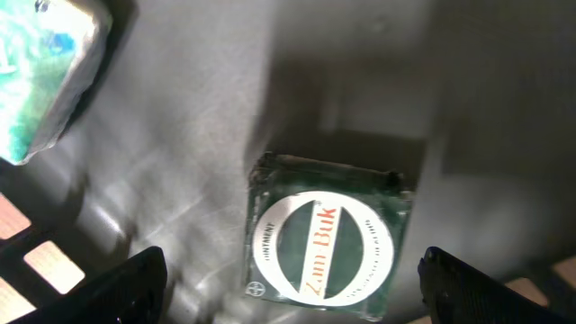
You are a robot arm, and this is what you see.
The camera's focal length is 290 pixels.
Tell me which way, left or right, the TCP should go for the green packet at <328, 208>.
Right

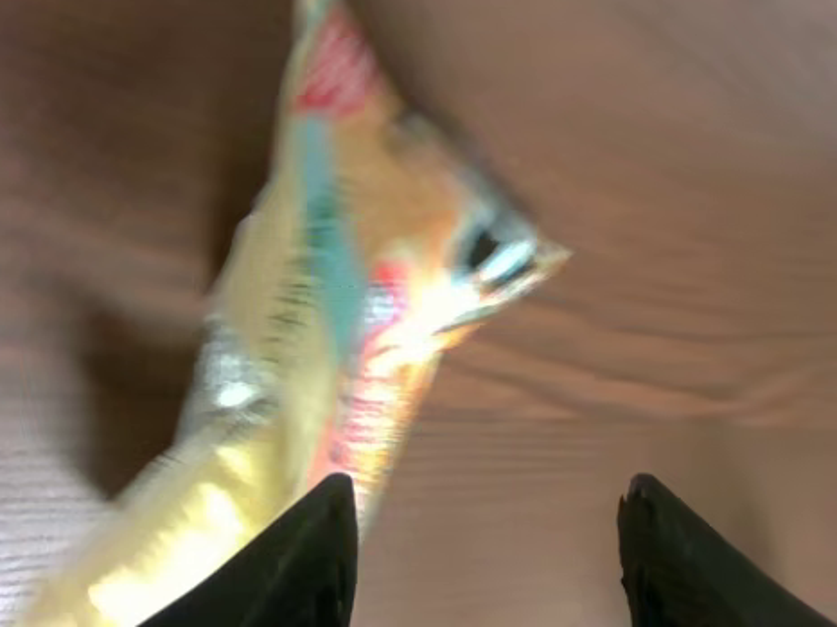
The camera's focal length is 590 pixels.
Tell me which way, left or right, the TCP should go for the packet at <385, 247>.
Left

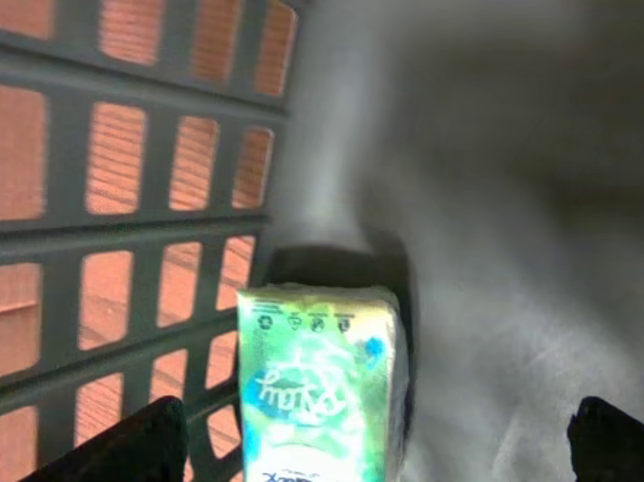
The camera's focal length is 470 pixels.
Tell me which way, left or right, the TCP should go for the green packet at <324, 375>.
Left

